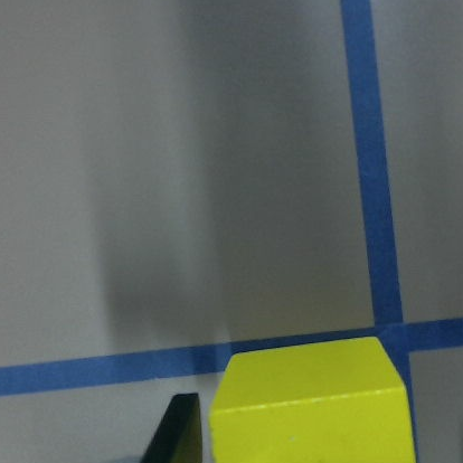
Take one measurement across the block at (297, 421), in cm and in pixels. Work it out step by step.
Actual size ~ 4.9 cm
Opposite edges: (210, 429), (410, 411)
Apparent size = sqrt((410 - 210)**2 + (429 - 411)**2) = 201 px
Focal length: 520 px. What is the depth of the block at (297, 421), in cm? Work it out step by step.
Distance from the camera = focal length * actual size / apparent size = 520 * 4.9 / 201 = 12.7 cm
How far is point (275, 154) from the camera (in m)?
0.174
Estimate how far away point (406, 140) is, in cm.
17.4
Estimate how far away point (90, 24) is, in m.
0.172
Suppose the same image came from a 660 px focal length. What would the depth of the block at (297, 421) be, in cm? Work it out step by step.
Distance from the camera = focal length * actual size / apparent size = 660 * 4.9 / 201 = 16.1 cm
